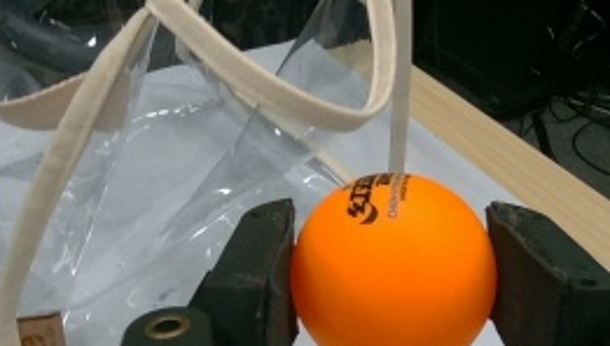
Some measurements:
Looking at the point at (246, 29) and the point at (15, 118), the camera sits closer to the point at (15, 118).
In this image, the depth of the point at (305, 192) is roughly 0.38 m.
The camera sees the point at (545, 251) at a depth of 0.08 m.
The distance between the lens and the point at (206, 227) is 0.35 m.
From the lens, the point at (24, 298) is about 0.25 m away.
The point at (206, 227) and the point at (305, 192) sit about 0.08 m from each other.
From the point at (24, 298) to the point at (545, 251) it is 0.24 m.
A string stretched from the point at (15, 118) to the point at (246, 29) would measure 0.29 m.
